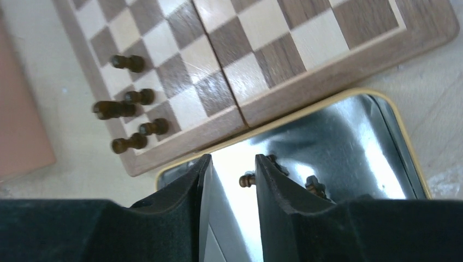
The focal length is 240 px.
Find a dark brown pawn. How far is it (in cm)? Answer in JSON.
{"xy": [137, 142], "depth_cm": 22.1}
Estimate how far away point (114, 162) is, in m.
0.29
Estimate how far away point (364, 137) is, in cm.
18.1
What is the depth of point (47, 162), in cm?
31.5
